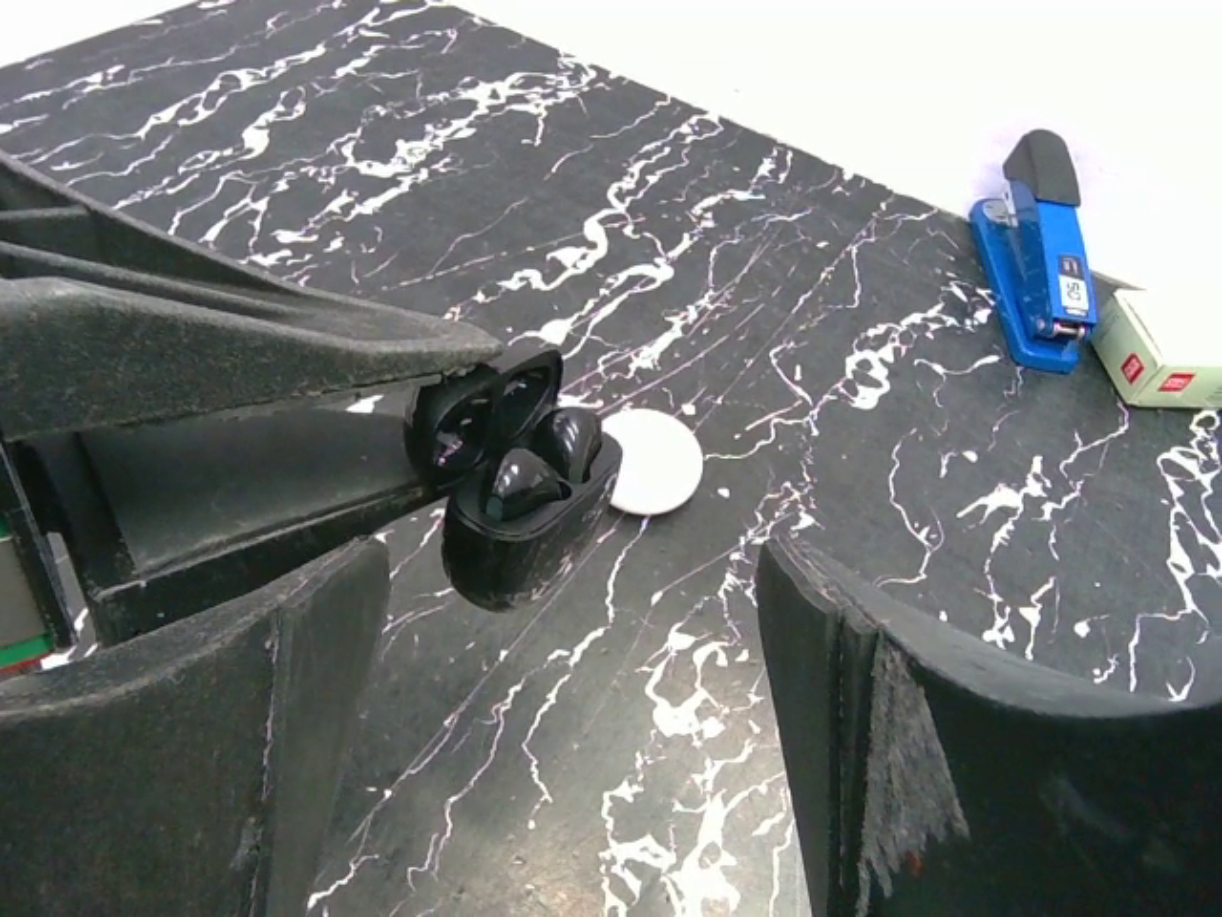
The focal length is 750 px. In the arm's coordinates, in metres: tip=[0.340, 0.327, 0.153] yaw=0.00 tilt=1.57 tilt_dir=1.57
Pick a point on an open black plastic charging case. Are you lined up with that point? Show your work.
Open black plastic charging case: at (505, 562)
Where the gripper would land if it went straight down: (571, 550)
Error right in the picture ~ -0.012 m
Error up in the picture ~ -0.006 m
Picture right, in the arm's axes = (cos(yaw), sin(yaw)) = (cos(0.00), sin(0.00)) = (1.000, 0.000)
Picture up, in the arm's axes = (-sin(yaw), cos(yaw)) = (0.000, 1.000)
Move = error right * picture right + error up * picture up = -0.012 * (1.000, 0.000) + (-0.006) * (0.000, 1.000) = (-0.012, -0.006) m
New position = tip + move = (0.340, 0.327) + (-0.012, -0.006) = (0.328, 0.321) m
Length of the move = sqrt((-0.012)**2 + (-0.006)**2) = 0.013 m
Lined up (within 0.02 m)? 0.013 < 0.02, so yes
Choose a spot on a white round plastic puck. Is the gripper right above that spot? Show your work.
White round plastic puck: at (650, 463)
Where the gripper would land if it went straight down: (571, 550)
Error right in the picture ~ 0.035 m
Error up in the picture ~ 0.118 m
Picture right, in the arm's axes = (cos(yaw), sin(yaw)) = (cos(0.00), sin(0.00)) = (1.000, 0.000)
Picture up, in the arm's axes = (-sin(yaw), cos(yaw)) = (0.000, 1.000)
Move = error right * picture right + error up * picture up = 0.035 * (1.000, 0.000) + 0.118 * (0.000, 1.000) = (0.035, 0.118) m
New position = tip + move = (0.340, 0.327) + (0.035, 0.118) = (0.375, 0.445) m
Length of the move = sqrt(0.035**2 + 0.118**2) = 0.123 m
Lined up (within 0.02 m)? 0.123 >= 0.02, so no
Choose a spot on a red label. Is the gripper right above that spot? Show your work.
Red label: at (1180, 381)
Where the gripper would land if it went straight down: (571, 550)
Error right in the picture ~ 0.305 m
Error up in the picture ~ 0.181 m
Picture right, in the arm's axes = (cos(yaw), sin(yaw)) = (cos(0.00), sin(0.00)) = (1.000, 0.000)
Picture up, in the arm's axes = (-sin(yaw), cos(yaw)) = (0.000, 1.000)
Move = error right * picture right + error up * picture up = 0.305 * (1.000, 0.000) + 0.181 * (0.000, 1.000) = (0.305, 0.181) m
New position = tip + move = (0.340, 0.327) + (0.305, 0.181) = (0.645, 0.508) m
Length of the move = sqrt(0.305**2 + 0.181**2) = 0.355 m
Lined up (within 0.02 m)? 0.355 >= 0.02, so no
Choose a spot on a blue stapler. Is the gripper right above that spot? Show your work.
Blue stapler: at (1041, 249)
Where the gripper would land if it went straight down: (571, 550)
Error right in the picture ~ 0.250 m
Error up in the picture ~ 0.255 m
Picture right, in the arm's axes = (cos(yaw), sin(yaw)) = (cos(0.00), sin(0.00)) = (1.000, 0.000)
Picture up, in the arm's axes = (-sin(yaw), cos(yaw)) = (0.000, 1.000)
Move = error right * picture right + error up * picture up = 0.250 * (1.000, 0.000) + 0.255 * (0.000, 1.000) = (0.250, 0.255) m
New position = tip + move = (0.340, 0.327) + (0.250, 0.255) = (0.590, 0.582) m
Length of the move = sqrt(0.250**2 + 0.255**2) = 0.357 m
Lined up (within 0.02 m)? 0.357 >= 0.02, so no
